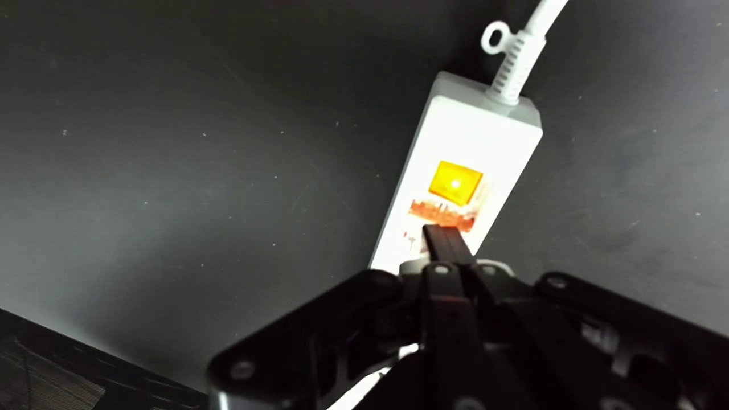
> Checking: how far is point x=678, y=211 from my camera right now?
That's 22.3 cm.
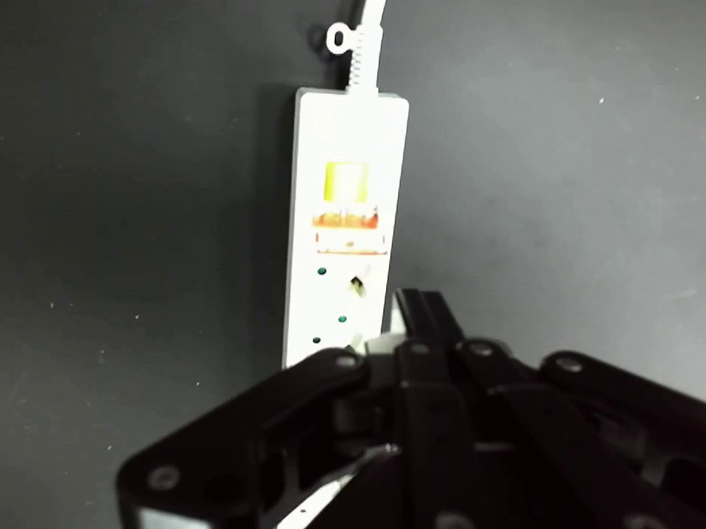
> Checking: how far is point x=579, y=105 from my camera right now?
That's 29.7 cm.
